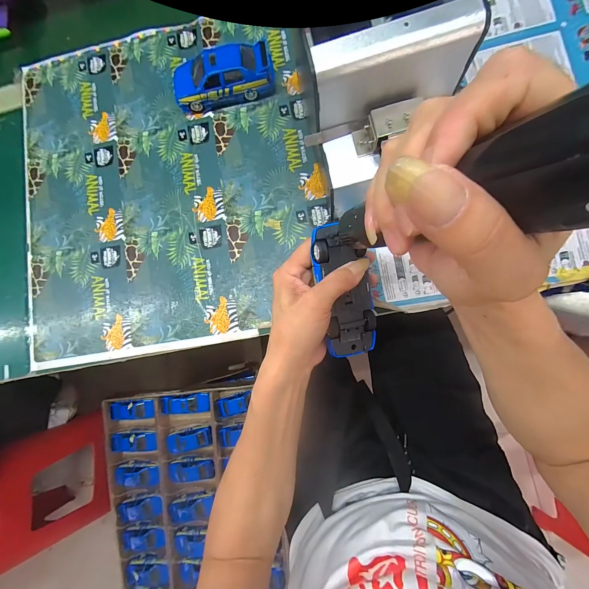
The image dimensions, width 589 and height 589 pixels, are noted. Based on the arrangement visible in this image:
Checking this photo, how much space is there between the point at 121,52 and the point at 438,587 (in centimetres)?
73.4

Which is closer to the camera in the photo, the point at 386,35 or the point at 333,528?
the point at 386,35

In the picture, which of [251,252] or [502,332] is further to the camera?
[251,252]

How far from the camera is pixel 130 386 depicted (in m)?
1.040

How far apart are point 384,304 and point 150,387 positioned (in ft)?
3.520

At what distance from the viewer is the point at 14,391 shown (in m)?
0.712

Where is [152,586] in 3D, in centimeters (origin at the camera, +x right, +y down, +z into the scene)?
(-37.3, 76.6, 73.5)

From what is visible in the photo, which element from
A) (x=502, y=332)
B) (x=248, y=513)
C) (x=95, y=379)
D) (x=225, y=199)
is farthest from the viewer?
(x=95, y=379)

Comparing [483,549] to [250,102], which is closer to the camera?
[483,549]

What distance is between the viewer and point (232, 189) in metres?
0.360

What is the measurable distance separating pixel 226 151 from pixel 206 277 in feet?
0.556

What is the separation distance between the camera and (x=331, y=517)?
38.2 centimetres

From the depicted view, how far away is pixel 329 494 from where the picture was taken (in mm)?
398

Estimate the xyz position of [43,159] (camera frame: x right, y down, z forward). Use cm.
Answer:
(-36.2, -19.4, 40.3)

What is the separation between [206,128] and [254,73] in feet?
0.294

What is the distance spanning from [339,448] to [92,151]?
1.845 ft

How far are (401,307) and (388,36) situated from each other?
0.235m

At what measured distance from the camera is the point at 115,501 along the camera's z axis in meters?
0.739

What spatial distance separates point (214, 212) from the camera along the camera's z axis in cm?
36.0

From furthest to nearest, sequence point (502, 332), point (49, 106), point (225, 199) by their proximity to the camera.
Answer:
1. point (49, 106)
2. point (225, 199)
3. point (502, 332)

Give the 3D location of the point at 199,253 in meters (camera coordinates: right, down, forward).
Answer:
(-0.121, -0.053, 0.357)

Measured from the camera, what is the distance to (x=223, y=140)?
0.369 metres

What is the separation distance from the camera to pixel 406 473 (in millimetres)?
390
